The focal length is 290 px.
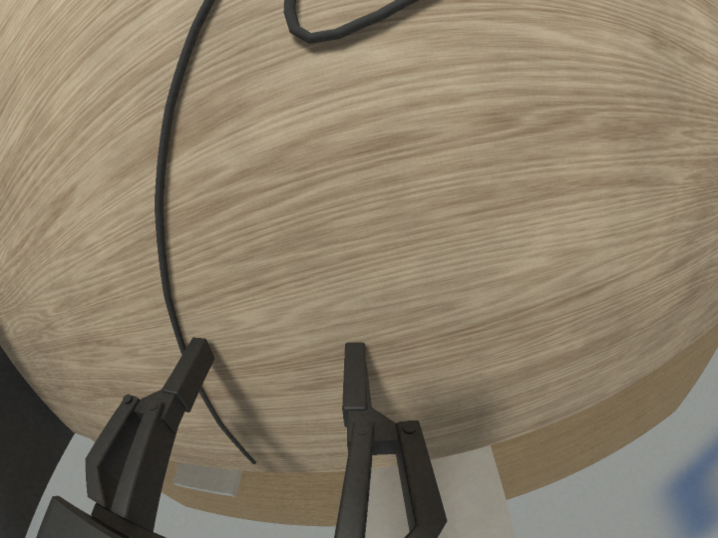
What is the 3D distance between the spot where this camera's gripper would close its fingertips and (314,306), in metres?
0.033

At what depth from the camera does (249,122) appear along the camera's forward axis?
3.19 inches

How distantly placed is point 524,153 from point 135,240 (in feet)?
0.523

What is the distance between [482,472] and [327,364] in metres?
1.589

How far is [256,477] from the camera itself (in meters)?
2.053

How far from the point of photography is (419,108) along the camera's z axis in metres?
0.080

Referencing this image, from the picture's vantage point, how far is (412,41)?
0.226 feet

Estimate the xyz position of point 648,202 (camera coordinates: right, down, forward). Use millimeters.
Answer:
(143, -33, 89)

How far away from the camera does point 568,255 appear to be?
10.4 centimetres

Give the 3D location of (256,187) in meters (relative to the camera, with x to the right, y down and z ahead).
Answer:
(-0.035, -0.028, 0.092)

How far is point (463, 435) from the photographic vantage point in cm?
16.9

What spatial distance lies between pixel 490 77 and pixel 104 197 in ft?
0.521

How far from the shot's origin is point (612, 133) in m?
0.077

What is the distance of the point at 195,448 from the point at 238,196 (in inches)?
9.09

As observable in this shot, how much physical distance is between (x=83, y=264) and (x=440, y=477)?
5.456ft

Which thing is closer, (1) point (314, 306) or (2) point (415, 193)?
(2) point (415, 193)

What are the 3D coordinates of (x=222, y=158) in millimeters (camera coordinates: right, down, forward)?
(-46, -38, 87)

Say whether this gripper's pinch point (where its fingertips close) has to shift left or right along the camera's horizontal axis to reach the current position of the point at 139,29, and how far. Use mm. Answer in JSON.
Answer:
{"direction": "left", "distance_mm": 44}

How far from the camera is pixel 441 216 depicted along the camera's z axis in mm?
97

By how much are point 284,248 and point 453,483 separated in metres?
1.620

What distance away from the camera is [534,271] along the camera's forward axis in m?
0.107

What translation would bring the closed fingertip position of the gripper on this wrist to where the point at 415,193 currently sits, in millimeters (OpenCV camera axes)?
(58, -63, -31)

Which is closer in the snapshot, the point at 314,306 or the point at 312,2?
the point at 312,2
